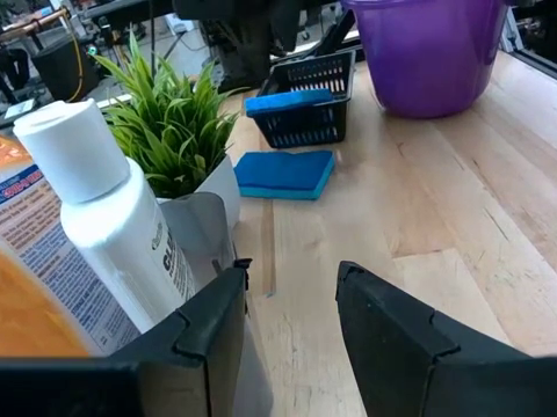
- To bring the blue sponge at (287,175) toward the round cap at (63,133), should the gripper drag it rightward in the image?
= no
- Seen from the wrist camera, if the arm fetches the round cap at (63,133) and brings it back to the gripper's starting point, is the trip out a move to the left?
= yes
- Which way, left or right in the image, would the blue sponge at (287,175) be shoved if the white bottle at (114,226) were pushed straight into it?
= right
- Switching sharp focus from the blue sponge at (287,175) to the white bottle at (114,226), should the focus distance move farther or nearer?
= nearer
